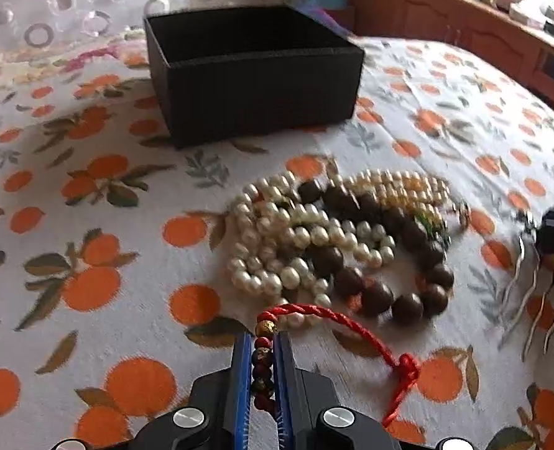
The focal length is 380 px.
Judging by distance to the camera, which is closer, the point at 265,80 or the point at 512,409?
the point at 512,409

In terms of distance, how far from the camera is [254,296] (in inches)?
6.24

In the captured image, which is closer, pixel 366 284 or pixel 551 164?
pixel 366 284

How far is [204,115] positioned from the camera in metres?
0.217

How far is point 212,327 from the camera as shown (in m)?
0.147

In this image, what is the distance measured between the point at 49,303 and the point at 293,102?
0.594 ft

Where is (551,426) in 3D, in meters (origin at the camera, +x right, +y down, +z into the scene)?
(0.123, 0.086, 0.119)

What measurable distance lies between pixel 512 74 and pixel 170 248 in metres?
1.466

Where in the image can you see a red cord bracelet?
[357,332]

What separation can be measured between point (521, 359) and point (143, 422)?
164mm

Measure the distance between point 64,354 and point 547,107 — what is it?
1.703 feet

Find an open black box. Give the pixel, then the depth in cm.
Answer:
(251, 74), 20.9 cm

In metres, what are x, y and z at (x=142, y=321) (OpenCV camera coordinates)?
(-0.055, 0.039, 0.145)

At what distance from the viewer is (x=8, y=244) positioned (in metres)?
0.166

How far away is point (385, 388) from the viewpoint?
13.3cm

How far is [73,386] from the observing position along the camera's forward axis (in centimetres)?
12.2

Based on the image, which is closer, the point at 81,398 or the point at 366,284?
the point at 81,398

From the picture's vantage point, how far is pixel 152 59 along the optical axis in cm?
25.1

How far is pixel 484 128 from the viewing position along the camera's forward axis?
291 mm
